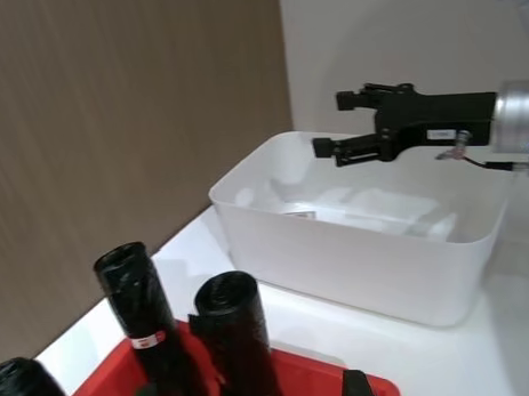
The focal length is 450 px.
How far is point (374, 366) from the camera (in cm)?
42.5
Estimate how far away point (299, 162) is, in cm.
62.9
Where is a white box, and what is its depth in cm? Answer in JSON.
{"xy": [393, 239], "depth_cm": 39.4}
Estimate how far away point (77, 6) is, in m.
0.477
